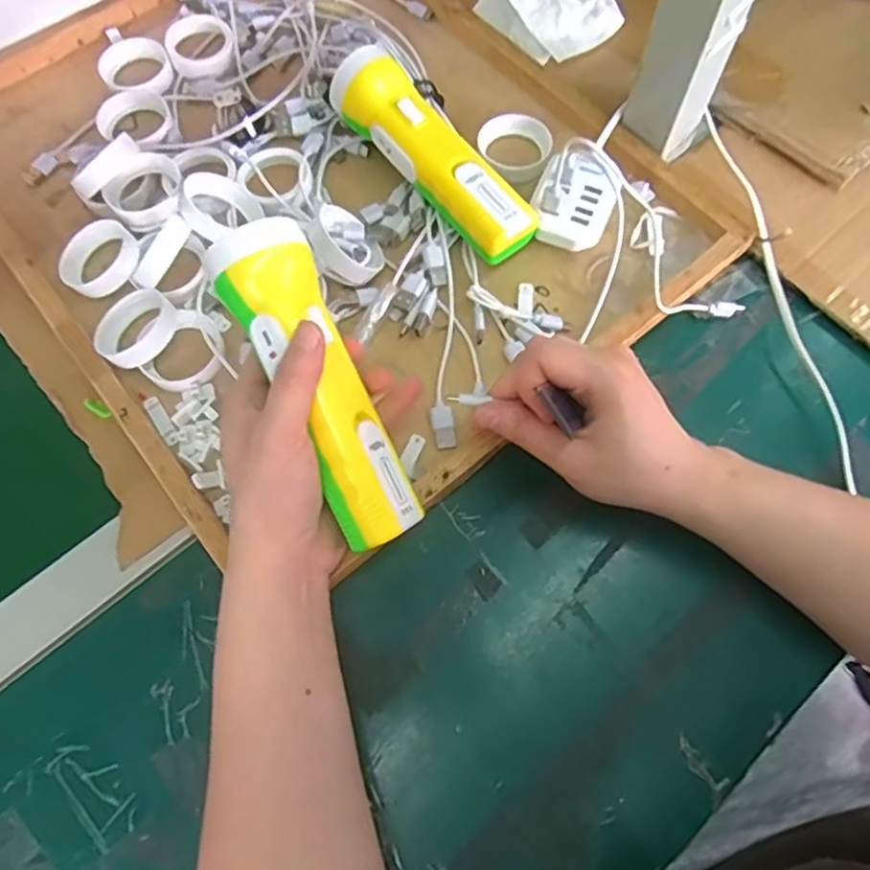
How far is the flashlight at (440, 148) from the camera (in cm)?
44.0
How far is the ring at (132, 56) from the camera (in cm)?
51.5
